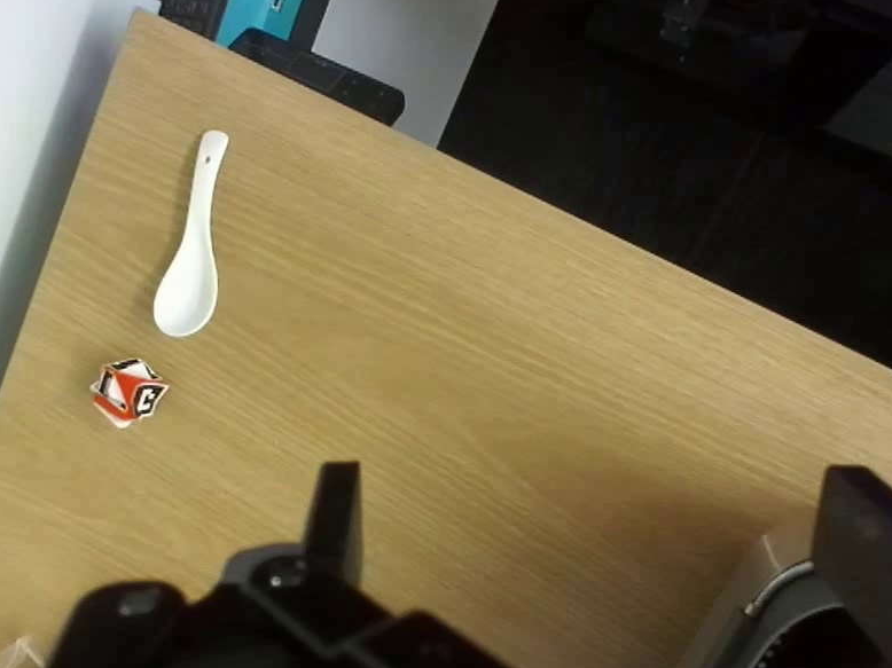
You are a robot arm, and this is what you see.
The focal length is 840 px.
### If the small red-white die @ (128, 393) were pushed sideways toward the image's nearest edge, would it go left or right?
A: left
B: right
A

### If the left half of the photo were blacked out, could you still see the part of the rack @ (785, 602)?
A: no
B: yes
B

